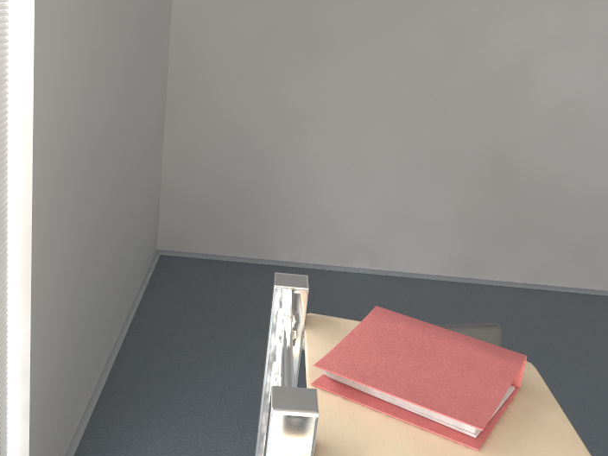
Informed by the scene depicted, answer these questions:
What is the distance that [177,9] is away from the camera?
5342mm

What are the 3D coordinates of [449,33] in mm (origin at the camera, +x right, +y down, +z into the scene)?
(1048, -1403, 5436)

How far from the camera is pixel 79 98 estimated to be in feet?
9.92

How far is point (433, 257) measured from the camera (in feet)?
19.7

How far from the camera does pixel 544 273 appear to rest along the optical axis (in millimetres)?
6062

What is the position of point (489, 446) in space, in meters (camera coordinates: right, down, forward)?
(0.31, 0.36, 1.27)

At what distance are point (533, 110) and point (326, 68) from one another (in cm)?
158

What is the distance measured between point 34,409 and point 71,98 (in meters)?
1.16

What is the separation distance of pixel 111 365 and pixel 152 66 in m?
1.82

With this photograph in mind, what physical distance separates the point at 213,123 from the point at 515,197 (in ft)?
7.75

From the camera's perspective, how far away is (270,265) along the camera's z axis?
5933mm

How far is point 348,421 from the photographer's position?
4.28 feet

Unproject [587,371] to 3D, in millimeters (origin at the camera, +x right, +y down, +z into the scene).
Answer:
(1798, 912, 4805)

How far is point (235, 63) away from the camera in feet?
17.9

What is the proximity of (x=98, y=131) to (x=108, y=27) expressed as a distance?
1.52 feet

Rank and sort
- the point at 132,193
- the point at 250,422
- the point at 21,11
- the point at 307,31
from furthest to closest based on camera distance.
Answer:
the point at 307,31 > the point at 132,193 > the point at 250,422 > the point at 21,11

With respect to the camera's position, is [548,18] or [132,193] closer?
[132,193]

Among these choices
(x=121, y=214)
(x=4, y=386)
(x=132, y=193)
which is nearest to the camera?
(x=4, y=386)

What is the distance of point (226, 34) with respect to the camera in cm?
540

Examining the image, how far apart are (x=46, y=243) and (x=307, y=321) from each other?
4.82 ft

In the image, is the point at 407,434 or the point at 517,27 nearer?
the point at 407,434

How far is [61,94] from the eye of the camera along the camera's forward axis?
109 inches

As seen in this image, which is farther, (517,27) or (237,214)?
(237,214)
